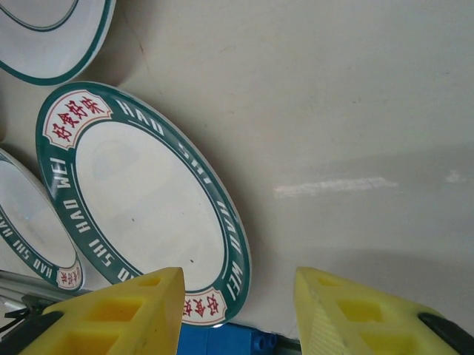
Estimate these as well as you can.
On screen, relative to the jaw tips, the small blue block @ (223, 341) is lower.
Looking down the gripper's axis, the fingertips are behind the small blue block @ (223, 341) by 6.3cm.
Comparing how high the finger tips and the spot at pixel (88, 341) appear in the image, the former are higher.
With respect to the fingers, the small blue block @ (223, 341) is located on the left.
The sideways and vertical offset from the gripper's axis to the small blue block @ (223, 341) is 1.1cm left and 12.5cm down.
